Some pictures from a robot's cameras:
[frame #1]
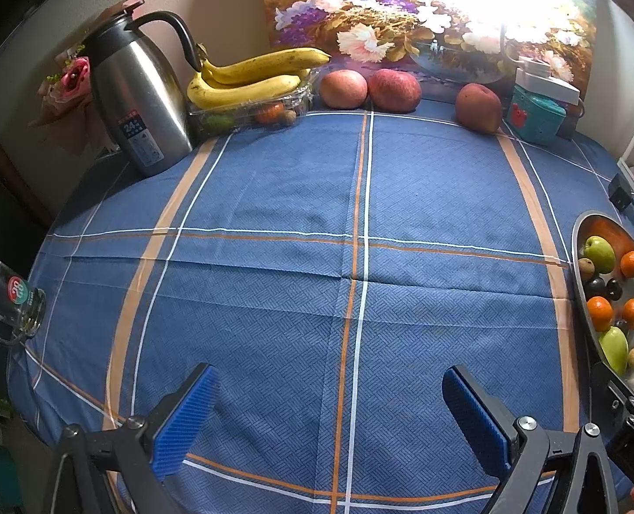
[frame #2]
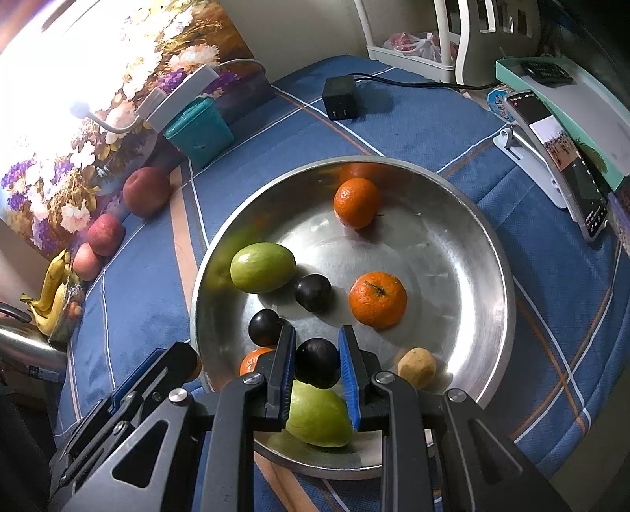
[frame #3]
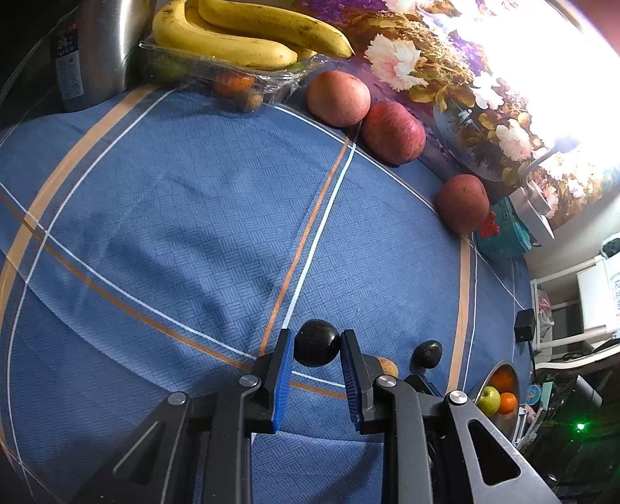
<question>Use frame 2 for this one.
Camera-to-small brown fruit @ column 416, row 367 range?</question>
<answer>Around 12.7 cm.</answer>
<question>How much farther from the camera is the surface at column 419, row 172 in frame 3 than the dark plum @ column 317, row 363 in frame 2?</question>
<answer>17.9 cm.</answer>
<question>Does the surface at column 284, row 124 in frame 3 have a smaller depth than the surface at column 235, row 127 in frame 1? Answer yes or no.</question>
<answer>Yes.</answer>
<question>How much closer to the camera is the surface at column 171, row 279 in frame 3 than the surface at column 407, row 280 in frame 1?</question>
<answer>8.2 cm.</answer>
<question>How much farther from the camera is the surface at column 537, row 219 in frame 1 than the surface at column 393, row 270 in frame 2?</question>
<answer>5.5 cm.</answer>
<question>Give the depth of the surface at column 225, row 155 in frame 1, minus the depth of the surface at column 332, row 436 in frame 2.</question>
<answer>22.2 cm.</answer>
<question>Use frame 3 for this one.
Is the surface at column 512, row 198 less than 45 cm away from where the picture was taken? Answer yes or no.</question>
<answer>Yes.</answer>
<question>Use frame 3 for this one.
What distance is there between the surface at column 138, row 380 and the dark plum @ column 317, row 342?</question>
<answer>Around 11.4 cm.</answer>
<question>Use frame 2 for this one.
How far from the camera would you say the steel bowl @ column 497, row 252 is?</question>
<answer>Around 12.3 cm.</answer>
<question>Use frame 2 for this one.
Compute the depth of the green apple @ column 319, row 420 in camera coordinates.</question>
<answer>Around 12.0 cm.</answer>
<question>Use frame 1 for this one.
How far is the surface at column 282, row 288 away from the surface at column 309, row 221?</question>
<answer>Around 7.4 cm.</answer>
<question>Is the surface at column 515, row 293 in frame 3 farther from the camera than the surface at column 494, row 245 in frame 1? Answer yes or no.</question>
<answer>Yes.</answer>
